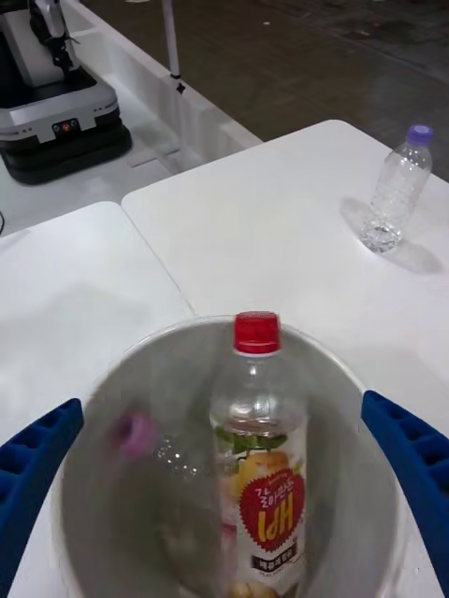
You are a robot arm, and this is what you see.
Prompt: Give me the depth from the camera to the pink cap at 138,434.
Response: Around 10.5 inches

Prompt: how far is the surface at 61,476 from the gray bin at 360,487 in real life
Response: Around 7.5 inches

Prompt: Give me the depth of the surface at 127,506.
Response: Around 11.1 inches

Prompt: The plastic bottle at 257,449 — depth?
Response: Around 8.9 inches

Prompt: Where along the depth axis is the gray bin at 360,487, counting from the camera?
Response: Around 9.6 inches

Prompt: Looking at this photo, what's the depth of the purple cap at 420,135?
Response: Around 18.8 inches

